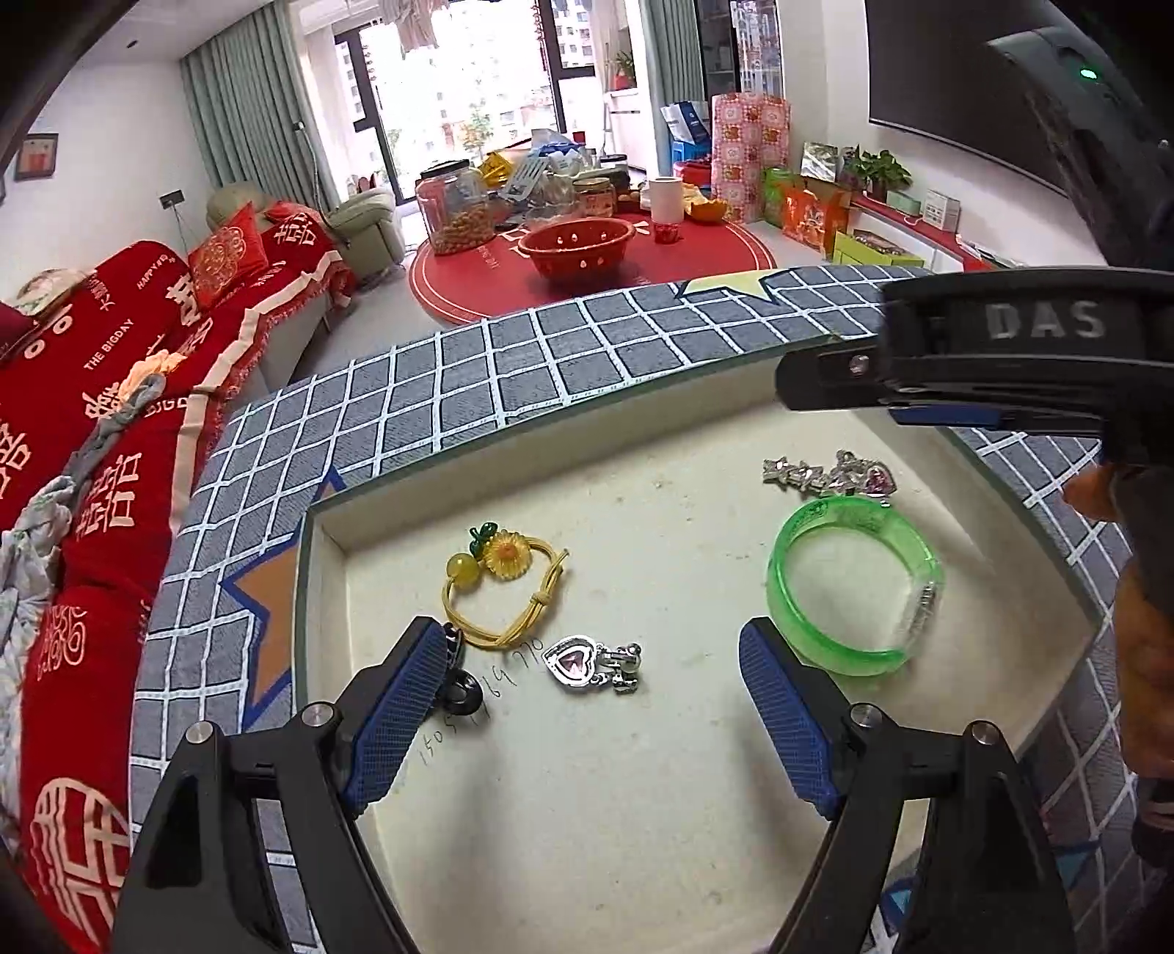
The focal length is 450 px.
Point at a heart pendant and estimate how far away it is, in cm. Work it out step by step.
Pixel: (579, 662)
Edges: (542, 660), (640, 667)
Span in pixels = sqrt((640 - 542)^2 + (667 - 660)^2) = 98 px
Real span ≈ 3.4 cm
Depth = focal length * real span / span in pixels = 450 * 3.4 / 98 = 15.6 cm
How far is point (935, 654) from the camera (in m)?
0.13
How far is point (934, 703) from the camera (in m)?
0.12
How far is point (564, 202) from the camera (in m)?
0.89
